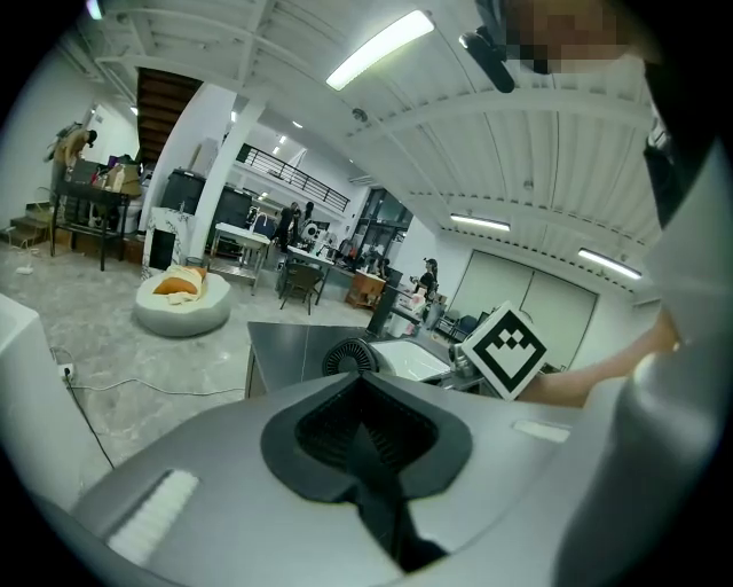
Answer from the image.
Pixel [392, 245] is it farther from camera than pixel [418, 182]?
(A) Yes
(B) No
A

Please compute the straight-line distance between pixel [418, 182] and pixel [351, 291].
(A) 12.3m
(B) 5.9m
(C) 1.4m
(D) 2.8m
D

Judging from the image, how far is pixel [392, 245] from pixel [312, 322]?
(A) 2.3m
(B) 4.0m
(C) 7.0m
B

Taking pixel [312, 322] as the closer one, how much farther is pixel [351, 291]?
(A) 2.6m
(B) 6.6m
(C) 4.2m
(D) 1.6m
D

